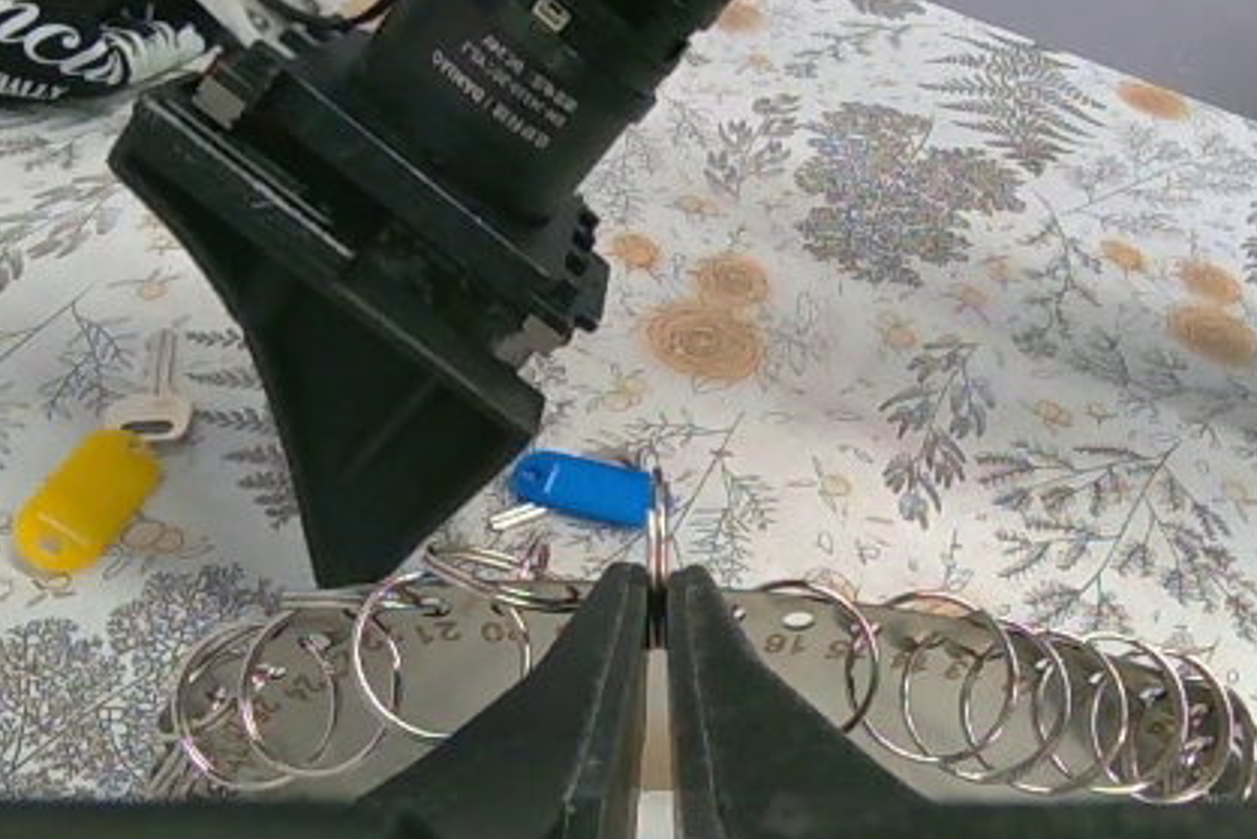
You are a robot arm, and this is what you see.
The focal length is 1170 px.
- State whether the tag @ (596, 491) lies to the right or left of the yellow-tagged key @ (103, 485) as seen in the image.
= right
- Does the yellow-tagged key come in narrower than 1 cm? (yes/no)
= no
